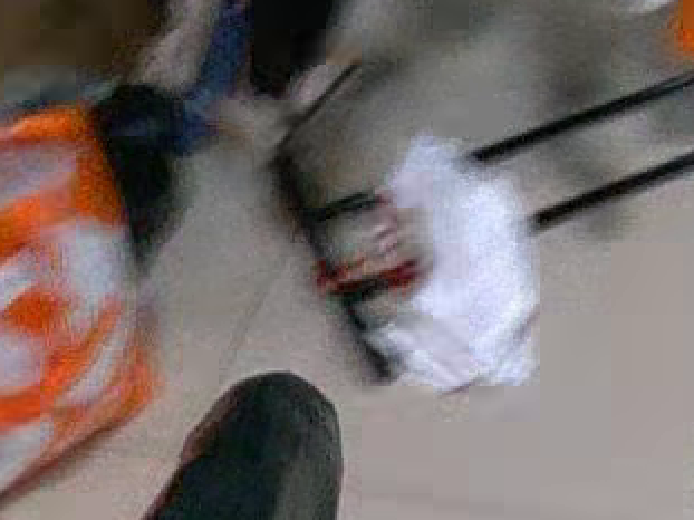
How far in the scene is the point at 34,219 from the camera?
30.85 inches

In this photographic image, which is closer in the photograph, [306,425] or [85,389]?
[306,425]

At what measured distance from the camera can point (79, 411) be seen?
888mm

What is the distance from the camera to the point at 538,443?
860mm

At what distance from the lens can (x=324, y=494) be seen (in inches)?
3.59

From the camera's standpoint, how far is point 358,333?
0.959 m

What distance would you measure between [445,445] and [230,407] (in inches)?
32.02

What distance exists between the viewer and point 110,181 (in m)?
1.044

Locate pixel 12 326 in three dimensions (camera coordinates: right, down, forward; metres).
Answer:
(-0.283, 0.060, 0.812)

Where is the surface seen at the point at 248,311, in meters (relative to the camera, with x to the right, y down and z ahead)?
(-0.106, 0.059, 1.024)

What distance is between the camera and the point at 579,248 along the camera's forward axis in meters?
1.011

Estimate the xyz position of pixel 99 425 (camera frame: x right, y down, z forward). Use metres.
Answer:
(-0.242, 0.166, 0.920)

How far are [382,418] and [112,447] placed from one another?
27.7 centimetres

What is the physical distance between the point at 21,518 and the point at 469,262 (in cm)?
51.7

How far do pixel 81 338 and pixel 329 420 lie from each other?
2.587 feet

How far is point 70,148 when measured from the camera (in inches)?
32.06

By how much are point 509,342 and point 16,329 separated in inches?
17.99

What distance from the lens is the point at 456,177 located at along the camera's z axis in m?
1.025

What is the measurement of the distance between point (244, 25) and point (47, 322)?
1.033 feet
